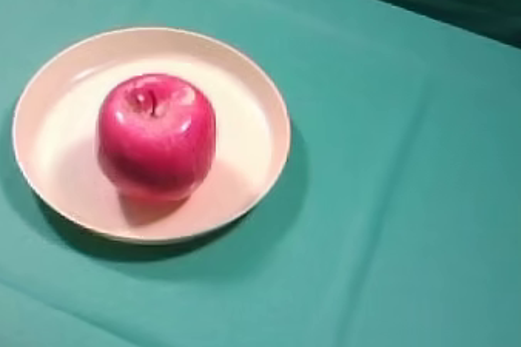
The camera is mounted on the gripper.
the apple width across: 7 centimeters
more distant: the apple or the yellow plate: the yellow plate
